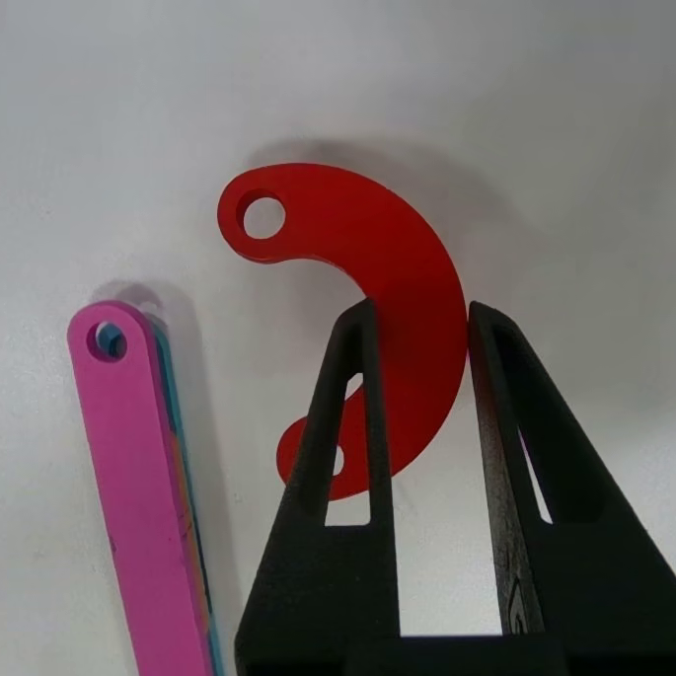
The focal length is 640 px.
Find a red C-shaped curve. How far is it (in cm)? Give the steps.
Position in the image: (352, 228)
Edges: (279, 164), (451, 406)
Apparent size = √((451 − 279)² + (406 − 164)²) = 297 px
Actual size ≈ 6.2 cm
Distance from the camera = focal length × actual size / apparent size = 640 × 6.2 / 297 = 13.4 cm
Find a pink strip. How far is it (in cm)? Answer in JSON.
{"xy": [120, 383], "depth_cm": 15.0}
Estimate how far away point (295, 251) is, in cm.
13.6
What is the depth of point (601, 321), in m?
0.144
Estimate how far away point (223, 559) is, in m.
0.172
